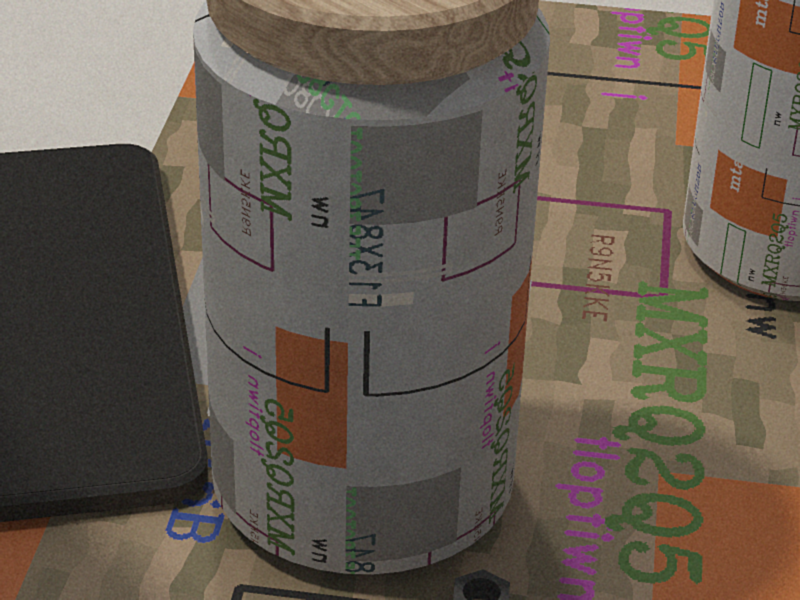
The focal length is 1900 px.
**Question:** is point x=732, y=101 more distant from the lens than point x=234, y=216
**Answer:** yes

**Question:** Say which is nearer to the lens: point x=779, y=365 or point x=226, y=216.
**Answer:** point x=226, y=216

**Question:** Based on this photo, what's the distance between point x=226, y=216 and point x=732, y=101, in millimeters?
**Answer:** 174 mm

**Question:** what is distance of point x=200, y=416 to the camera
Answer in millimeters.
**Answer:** 488 mm

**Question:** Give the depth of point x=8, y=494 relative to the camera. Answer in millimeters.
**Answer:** 460 mm

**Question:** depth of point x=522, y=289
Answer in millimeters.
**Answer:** 425 mm

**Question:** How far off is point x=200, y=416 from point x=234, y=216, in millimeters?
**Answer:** 101 mm

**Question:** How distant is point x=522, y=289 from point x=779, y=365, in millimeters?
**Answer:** 126 mm

